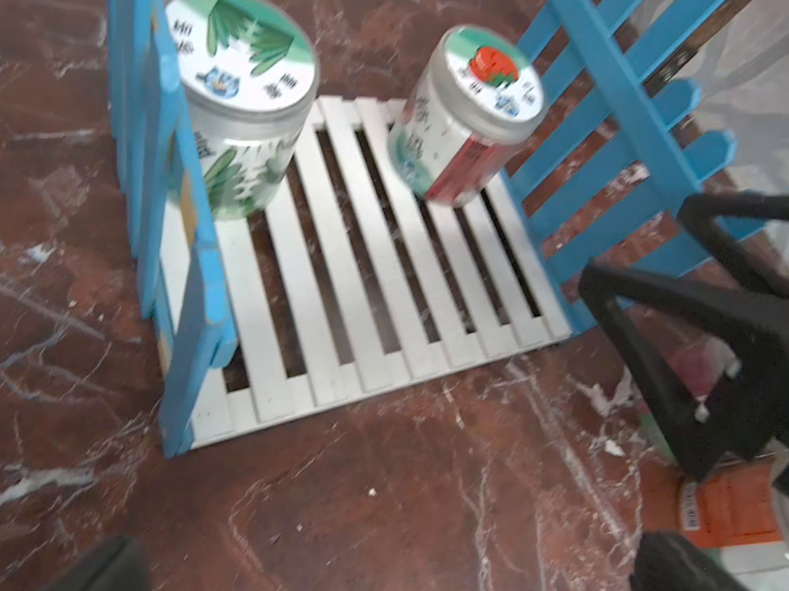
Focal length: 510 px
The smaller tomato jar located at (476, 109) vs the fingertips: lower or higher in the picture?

Higher

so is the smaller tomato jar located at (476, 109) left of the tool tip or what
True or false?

False

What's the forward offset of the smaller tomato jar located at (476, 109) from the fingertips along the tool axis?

Approximately 0.260 m

